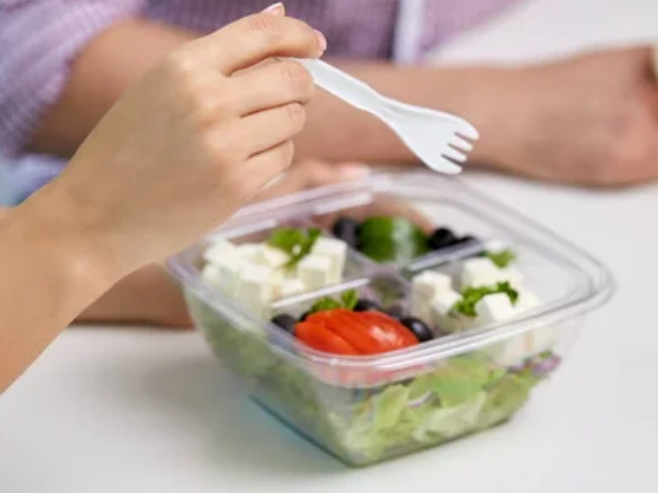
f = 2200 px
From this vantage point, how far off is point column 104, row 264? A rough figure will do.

31in

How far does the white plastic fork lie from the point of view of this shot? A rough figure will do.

34in

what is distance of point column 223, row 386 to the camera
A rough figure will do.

37in

